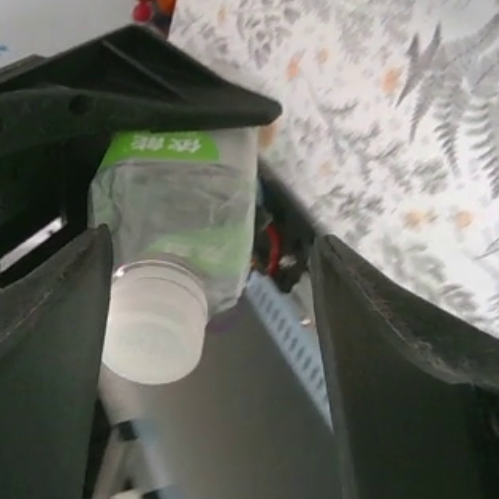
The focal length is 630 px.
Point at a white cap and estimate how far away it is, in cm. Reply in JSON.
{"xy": [157, 320], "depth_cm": 17.6}
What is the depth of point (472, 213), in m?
0.37
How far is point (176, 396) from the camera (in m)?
0.76
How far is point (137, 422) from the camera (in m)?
0.87
